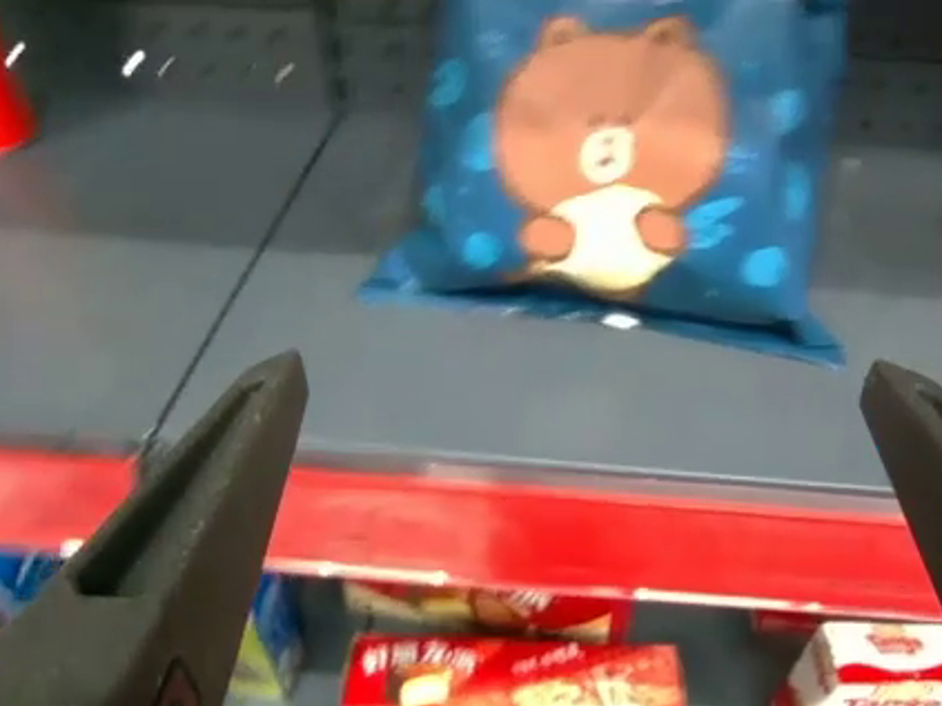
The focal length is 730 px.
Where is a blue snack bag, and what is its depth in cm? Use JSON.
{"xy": [633, 112], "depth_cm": 26.5}
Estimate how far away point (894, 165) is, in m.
0.445
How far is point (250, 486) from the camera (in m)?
0.099
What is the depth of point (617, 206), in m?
0.277
